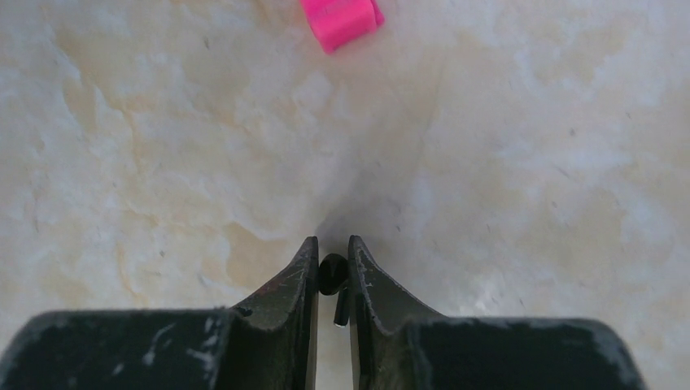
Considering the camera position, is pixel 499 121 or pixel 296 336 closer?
pixel 296 336

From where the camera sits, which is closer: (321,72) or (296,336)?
(296,336)

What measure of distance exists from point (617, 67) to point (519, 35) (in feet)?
0.132

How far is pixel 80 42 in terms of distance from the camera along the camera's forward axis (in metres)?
0.164

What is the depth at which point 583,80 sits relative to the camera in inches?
5.51

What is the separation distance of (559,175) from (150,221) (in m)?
0.181

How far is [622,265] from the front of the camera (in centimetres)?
14.2

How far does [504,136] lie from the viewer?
5.69 inches

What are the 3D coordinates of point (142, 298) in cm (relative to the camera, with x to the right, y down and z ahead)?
(-9.7, 4.9, 16.7)

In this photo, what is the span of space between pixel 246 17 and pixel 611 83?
154mm

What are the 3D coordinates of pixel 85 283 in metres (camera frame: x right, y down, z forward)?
(-0.127, 0.042, 0.170)

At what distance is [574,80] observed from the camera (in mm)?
140

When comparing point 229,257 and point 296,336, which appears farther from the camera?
point 229,257

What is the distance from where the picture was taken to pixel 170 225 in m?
0.163

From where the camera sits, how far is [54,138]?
16.8cm

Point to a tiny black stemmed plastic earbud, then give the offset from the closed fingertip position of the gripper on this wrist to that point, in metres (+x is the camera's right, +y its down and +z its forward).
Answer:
[331, 275], offset (-0.002, 0.013, 0.001)

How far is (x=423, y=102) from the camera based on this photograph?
5.81 inches
